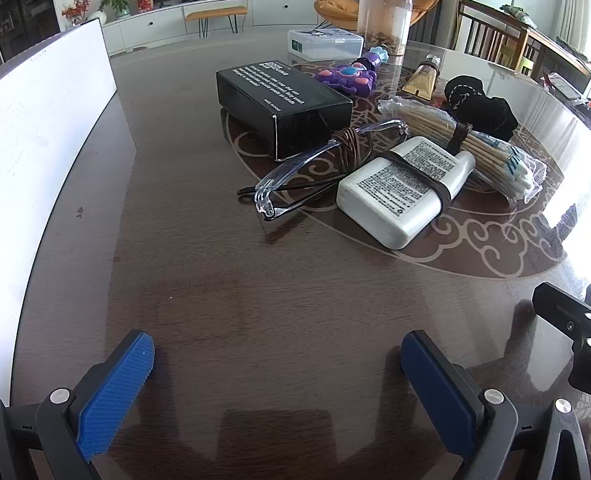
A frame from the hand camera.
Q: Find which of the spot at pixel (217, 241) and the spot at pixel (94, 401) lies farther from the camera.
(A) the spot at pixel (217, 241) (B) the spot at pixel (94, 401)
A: A
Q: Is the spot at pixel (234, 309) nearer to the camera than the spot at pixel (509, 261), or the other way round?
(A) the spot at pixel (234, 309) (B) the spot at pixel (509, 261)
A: A
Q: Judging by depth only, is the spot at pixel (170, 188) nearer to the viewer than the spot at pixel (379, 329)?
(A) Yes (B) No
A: B
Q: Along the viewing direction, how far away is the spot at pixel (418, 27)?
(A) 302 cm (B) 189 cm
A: B
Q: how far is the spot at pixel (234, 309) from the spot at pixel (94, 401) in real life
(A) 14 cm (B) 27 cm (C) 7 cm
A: C
